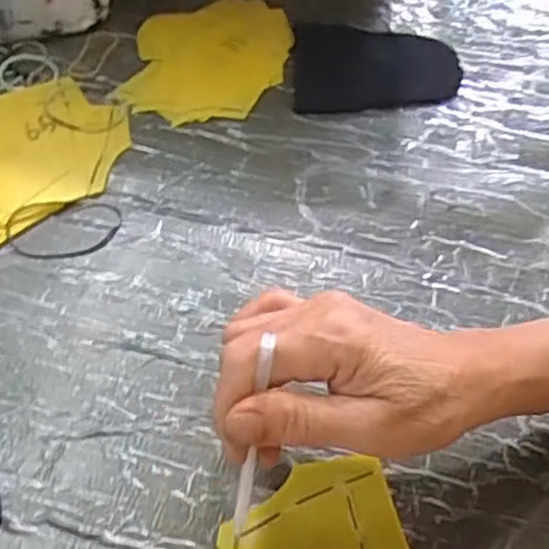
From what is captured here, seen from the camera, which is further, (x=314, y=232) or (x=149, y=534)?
(x=314, y=232)

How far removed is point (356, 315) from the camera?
0.30 metres

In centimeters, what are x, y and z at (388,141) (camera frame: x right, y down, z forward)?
(7.9, -9.2, 50.6)

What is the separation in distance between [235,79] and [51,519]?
32.8 cm

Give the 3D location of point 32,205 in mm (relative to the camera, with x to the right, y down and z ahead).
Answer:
(-151, -43, 444)

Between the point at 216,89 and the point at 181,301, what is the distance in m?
0.18

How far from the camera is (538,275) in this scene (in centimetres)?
44.4

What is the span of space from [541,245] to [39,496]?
1.072 ft

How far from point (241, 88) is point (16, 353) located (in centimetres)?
25.0

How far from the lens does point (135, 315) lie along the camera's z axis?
41.1cm

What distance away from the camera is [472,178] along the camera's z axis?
1.588ft

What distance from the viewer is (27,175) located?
45.3 centimetres

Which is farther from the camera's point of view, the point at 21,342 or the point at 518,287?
the point at 518,287

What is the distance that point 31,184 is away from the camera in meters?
0.45

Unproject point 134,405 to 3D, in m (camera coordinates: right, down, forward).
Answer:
(-0.074, 0.069, 0.380)

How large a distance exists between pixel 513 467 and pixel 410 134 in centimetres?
24.4

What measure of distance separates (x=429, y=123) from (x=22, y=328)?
0.31 m

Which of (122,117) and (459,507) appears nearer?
(459,507)

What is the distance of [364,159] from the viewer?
0.49 meters

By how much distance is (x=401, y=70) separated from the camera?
21.42 inches

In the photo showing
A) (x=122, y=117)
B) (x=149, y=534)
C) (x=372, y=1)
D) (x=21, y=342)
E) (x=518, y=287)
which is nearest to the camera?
(x=149, y=534)

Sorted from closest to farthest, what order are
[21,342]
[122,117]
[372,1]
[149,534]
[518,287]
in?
[149,534] < [21,342] < [518,287] < [122,117] < [372,1]

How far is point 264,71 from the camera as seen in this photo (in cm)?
53.5
